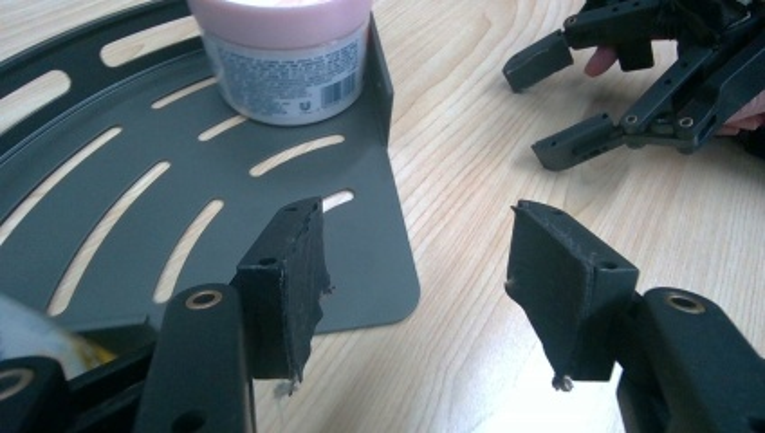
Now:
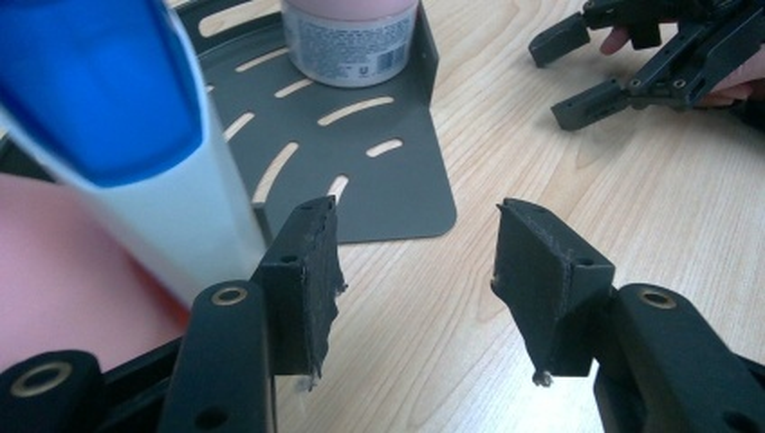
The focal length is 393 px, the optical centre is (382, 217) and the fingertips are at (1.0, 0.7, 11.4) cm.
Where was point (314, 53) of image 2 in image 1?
[242, 87]
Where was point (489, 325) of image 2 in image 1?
out of view
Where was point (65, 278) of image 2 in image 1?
out of view
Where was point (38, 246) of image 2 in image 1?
out of view
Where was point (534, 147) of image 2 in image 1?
[514, 192]
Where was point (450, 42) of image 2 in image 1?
[412, 64]
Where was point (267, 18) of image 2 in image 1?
[191, 42]
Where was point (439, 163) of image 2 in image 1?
[398, 221]
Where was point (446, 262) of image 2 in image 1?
[415, 341]
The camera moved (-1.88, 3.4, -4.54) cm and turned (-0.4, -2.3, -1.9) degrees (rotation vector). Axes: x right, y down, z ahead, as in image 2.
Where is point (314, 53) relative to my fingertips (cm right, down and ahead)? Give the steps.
In image 1: (242, 87)
Lens distortion: small
Corrected for the turn = (242, 87) rotated by (0.4, 2.3, 1.9) degrees = (264, 81)
Disparity in x = 264 - 314 = -50 px
Pixels from centre = 264 - 382 = -118 px
Depth = (focal length × move right - pixels from centre × move ahead) / disparity = (393 × (-1.88) - (-118) × (-4.54)) / (-50) = (-738.84 - 535.72) / (-50) = -1274.56 / (-50) = 25.5 cm
Right of the camera = (x - centre x) × depth / focal length = (314 - 382) × 25.5 / 393 = -4.4 cm
Down from the camera = (y - centre y) × depth / focal length = (53 - 217) × 25.5 / 393 = -10.6 cm
Offset = (right, down, depth) - fingertips = (-4.4, -10.6, 25.5) - (1.0, 0.7, 11.4) = (-5.4, -11.3, 14.1) cm
Between the fingers? no
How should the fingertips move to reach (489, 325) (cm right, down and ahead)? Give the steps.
In image 1: out of view, so can't triangulate
Depth ≈ 19.0 cm
Right of the camera = (x - centre x) × depth / focal length = (489 - 382) × 19.0 / 393 = 5.2 cm
Down from the camera = (y - centre y) × depth / focal length = (325 - 217) × 19.0 / 393 = 5.2 cm
Offset = (right, down, depth) - fingertips = (5.2, 5.2, 19.0) - (1.0, 0.7, 11.4) = (4.2, 4.5, 7.6) cm
Between the fingers? no
